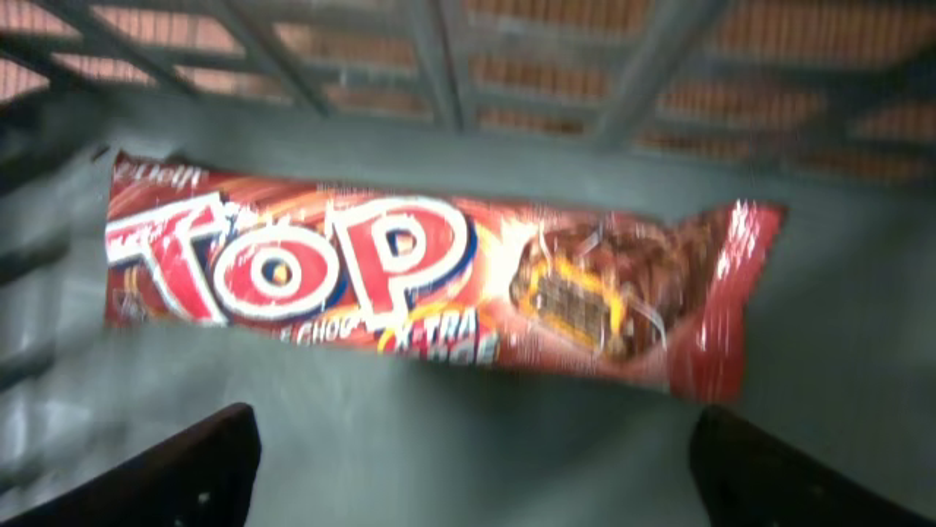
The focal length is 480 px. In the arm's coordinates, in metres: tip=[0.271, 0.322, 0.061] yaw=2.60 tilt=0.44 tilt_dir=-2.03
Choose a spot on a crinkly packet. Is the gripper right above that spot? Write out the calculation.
Crinkly packet: pixel (457, 280)
Spot straight below the gripper: (473, 380)
Offset right in the picture ≈ -0.004 m
Offset up in the picture ≈ 0.029 m
Picture right, in the arm's axes = (cos(yaw), sin(yaw)) = (cos(2.60), sin(2.60)) = (-0.857, 0.516)
Picture up, in the arm's axes = (-sin(yaw), cos(yaw)) = (-0.516, -0.857)
Move = offset right × picture right + offset up × picture up = -0.004 × (-0.857, 0.516) + 0.029 × (-0.516, -0.857) = (-0.012, -0.027) m
New position = tip + move = (0.271, 0.322) + (-0.012, -0.027) = (0.259, 0.295) m
Length of the move = √((-0.012)² + (-0.027)²) = 0.030 m
Lined up (within 0.02 m)? 0.030 ≥ 0.02, so no
